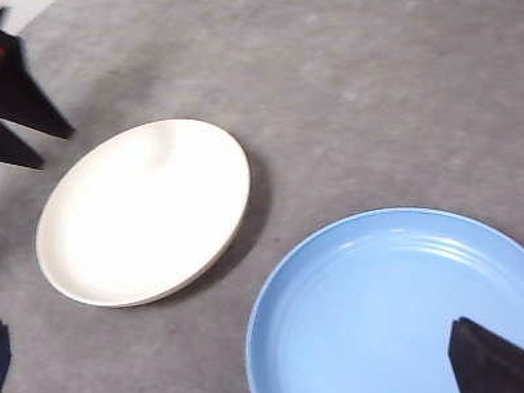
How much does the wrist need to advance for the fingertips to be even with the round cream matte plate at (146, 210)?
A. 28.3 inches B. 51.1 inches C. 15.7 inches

C

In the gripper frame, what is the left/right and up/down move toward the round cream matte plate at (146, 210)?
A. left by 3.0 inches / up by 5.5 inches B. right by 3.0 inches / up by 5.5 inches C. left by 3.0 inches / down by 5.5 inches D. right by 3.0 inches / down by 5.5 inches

C

